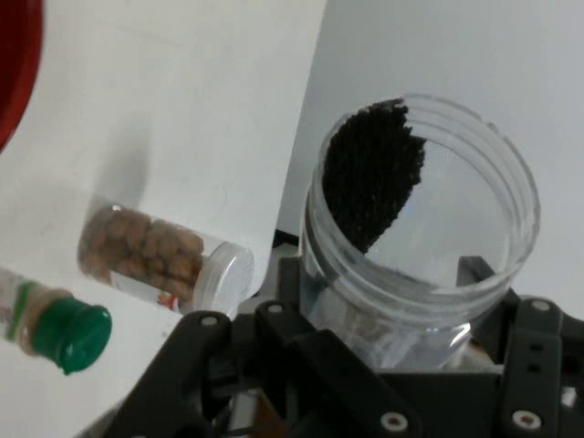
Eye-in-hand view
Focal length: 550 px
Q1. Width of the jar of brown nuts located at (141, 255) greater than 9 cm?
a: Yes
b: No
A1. b: No

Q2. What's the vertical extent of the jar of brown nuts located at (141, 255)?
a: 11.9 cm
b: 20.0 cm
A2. a: 11.9 cm

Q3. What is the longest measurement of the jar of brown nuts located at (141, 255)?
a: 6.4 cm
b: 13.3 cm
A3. b: 13.3 cm

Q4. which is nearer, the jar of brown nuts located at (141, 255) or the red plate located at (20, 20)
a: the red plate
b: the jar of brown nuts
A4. a: the red plate

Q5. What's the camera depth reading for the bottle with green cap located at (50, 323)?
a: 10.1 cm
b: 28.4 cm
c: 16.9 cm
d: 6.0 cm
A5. b: 28.4 cm

